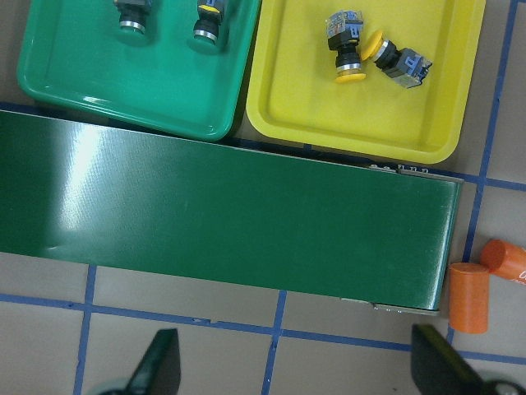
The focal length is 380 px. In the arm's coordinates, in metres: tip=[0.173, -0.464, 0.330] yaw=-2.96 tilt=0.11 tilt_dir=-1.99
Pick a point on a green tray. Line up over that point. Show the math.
Green tray: pixel (173, 82)
Spot straight below the gripper: (262, 244)
Offset right in the image ≈ -0.103 m
Offset up in the image ≈ 0.195 m
Image right, in the arm's axes = (cos(yaw), sin(yaw)) = (cos(-2.96), sin(-2.96)) = (-0.984, -0.181)
Image up, in the arm's axes = (-sin(yaw), cos(yaw)) = (0.181, -0.984)
Move = offset right × image right + offset up × image up = -0.103 × (-0.984, -0.181) + 0.195 × (0.181, -0.984) = (0.137, -0.173) m
New position = tip + move = (0.173, -0.464) + (0.137, -0.173) = (0.310, -0.637) m
Length of the move = √(0.137² + (-0.173)²) = 0.221 m
Lined up before moving (within 0.02 m)? 0.221 ≥ 0.02, so no
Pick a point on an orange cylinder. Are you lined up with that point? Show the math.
Orange cylinder: pixel (468, 277)
Spot straight below the gripper: (262, 244)
Offset right in the image ≈ 0.258 m
Offset up in the image ≈ -0.056 m
Image right, in the arm's axes = (cos(yaw), sin(yaw)) = (cos(-2.96), sin(-2.96)) = (-0.984, -0.181)
Image up, in the arm's axes = (-sin(yaw), cos(yaw)) = (0.181, -0.984)
Move = offset right × image right + offset up × image up = 0.258 × (-0.984, -0.181) + (-0.056) × (0.181, -0.984) = (-0.264, 0.008) m
New position = tip + move = (0.173, -0.464) + (-0.264, 0.008) = (-0.091, -0.456) m
Length of the move = √((-0.264)² + 0.008²) = 0.264 m
Lined up (within 0.02 m)? 0.264 ≥ 0.02, so no
